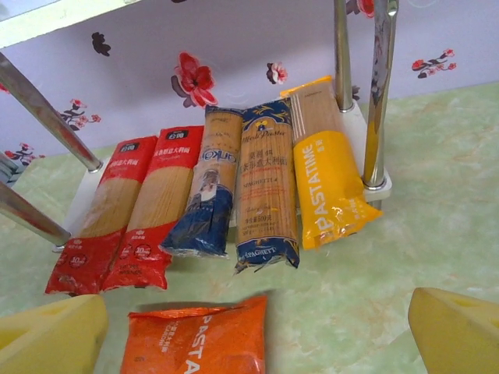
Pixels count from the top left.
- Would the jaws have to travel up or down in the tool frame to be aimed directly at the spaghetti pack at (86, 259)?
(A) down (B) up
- A
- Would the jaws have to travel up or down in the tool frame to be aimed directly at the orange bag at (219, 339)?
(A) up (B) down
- B
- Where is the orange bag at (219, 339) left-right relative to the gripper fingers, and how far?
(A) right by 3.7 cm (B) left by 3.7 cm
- B
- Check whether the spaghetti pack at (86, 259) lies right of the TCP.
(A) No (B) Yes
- A
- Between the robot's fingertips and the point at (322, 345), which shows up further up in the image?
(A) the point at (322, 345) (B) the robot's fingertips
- B
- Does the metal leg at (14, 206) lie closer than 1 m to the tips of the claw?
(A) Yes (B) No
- A
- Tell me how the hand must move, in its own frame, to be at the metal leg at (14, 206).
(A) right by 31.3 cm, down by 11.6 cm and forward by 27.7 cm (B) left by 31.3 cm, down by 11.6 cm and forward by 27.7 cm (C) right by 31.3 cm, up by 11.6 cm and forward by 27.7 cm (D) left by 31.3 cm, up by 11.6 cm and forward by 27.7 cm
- B
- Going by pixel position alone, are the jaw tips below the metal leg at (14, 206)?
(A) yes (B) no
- A
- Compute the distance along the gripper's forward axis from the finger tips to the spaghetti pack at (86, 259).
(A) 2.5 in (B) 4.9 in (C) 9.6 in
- C
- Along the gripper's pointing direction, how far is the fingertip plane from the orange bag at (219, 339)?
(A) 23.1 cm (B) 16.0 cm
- B
